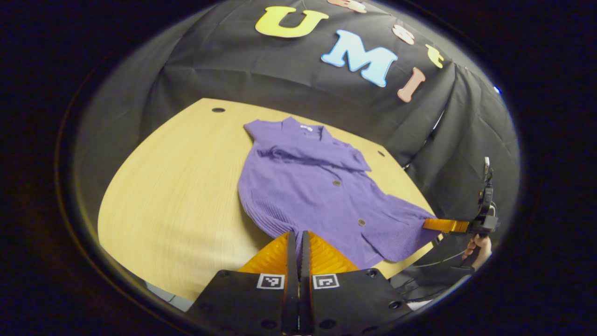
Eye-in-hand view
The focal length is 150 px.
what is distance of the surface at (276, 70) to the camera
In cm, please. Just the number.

58.5

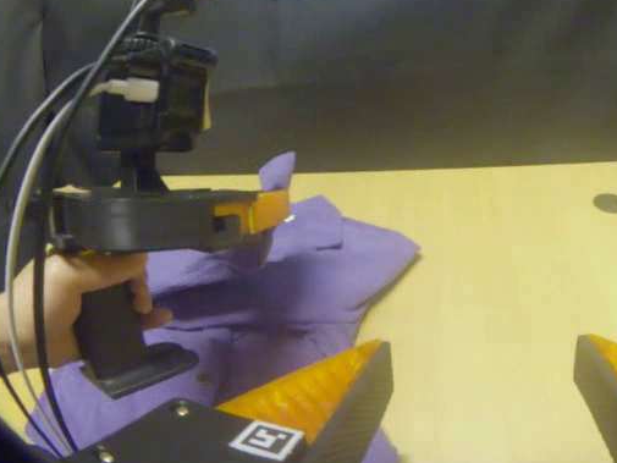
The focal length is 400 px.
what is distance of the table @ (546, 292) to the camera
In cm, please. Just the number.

33.2

